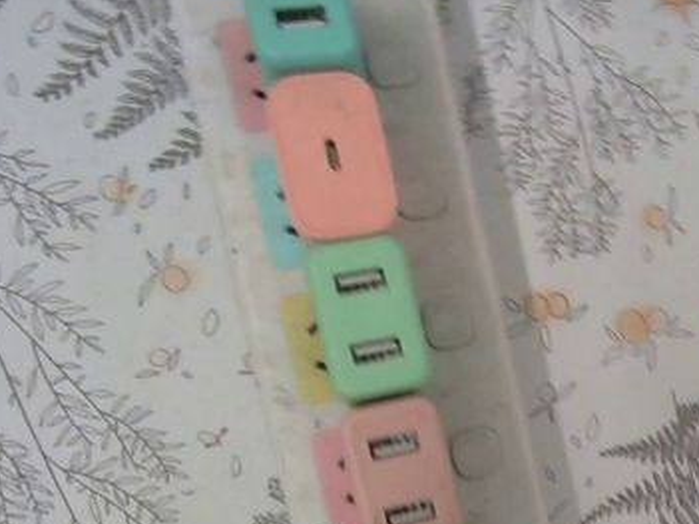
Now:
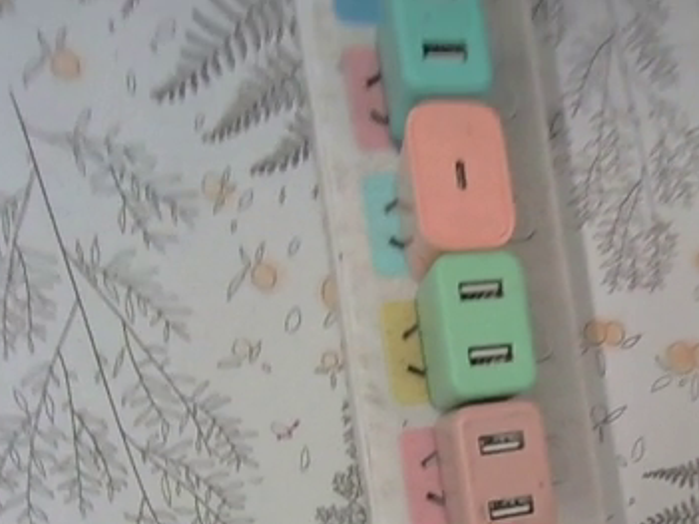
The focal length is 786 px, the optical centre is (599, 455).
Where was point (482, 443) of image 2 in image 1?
[375, 446]
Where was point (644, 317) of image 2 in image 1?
[590, 286]
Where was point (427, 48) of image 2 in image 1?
[280, 17]
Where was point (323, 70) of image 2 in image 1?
[203, 52]
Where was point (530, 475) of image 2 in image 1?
[429, 477]
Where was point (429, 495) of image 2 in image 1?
[348, 497]
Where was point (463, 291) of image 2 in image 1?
[340, 284]
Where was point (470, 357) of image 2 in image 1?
[355, 355]
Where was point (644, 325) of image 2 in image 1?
[590, 294]
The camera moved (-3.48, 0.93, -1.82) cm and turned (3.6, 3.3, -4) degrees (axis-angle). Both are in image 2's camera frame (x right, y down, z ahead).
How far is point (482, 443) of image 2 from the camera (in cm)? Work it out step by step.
Match in image 1: (375, 446)
Lens distortion: small
Without the rotation = (375, 446) rotated by (-3.6, -3.3, 4) degrees = (325, 478)
Disparity in x = 325 − 482 = -157 px
Pixels from centre = 325 − 599 = -274 px
Depth = (focal length × move right − pixels from centre × move ahead) ÷ disparity = (786 × (-3.48) − (-274) × (-1.82)) ÷ (-157) = (-2735.28 − 498.68) ÷ (-157) = -3233.96 ÷ (-157) = 20.6 cm
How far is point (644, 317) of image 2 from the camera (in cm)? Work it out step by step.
Match in image 1: (590, 286)
Lens distortion: small
Without the rotation = (590, 286) rotated by (-3.6, -3.3, 4) degrees = (555, 335)
Disparity in x = 555 − 644 = -89 px
Pixels from centre = 555 − 599 = -44 px
Depth = (focal length × move right − pixels from centre × move ahead) ÷ disparity = (786 × (-3.48) − (-44) × (-1.82)) ÷ (-89) = (-2735.28 − 80.08) ÷ (-89) = -2815.36 ÷ (-89) = 31.6 cm
